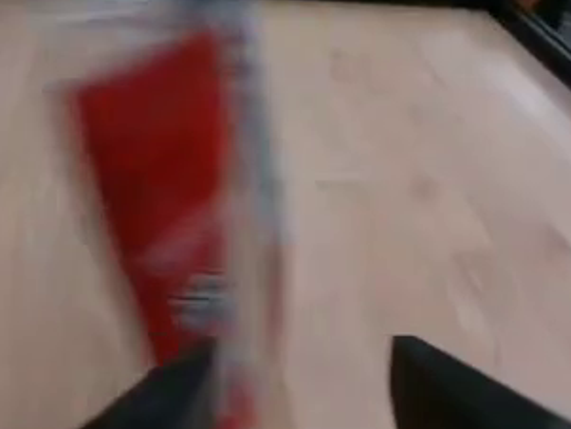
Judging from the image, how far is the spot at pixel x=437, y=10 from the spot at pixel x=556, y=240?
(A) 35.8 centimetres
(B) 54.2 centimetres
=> A
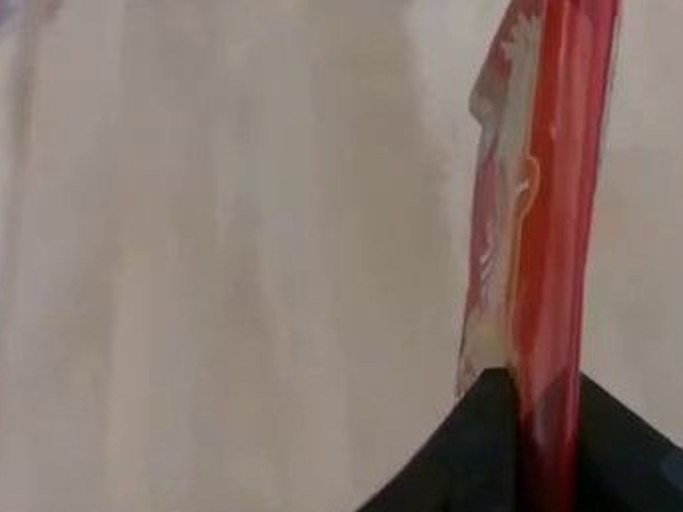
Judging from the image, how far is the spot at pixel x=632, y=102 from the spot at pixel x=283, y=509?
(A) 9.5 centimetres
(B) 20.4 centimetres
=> B
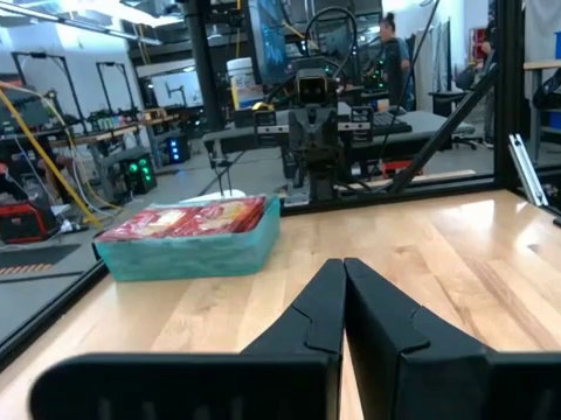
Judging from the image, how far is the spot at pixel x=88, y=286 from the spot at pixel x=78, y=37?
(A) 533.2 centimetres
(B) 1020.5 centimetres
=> A
